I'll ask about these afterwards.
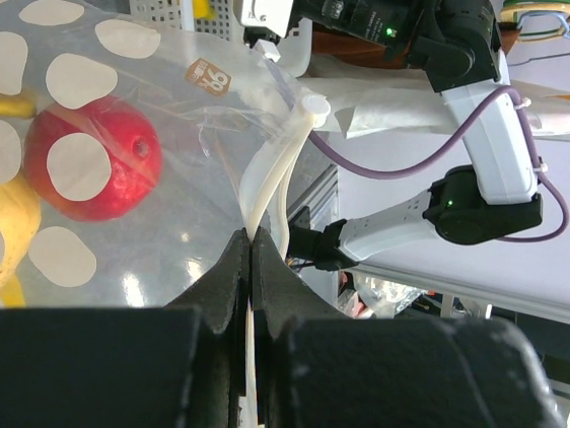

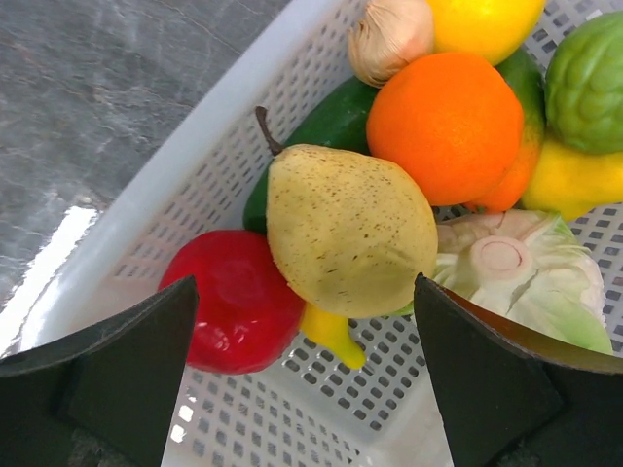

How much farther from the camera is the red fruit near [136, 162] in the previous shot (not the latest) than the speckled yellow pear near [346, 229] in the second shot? 51 mm.
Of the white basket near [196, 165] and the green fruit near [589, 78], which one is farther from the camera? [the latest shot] The green fruit.
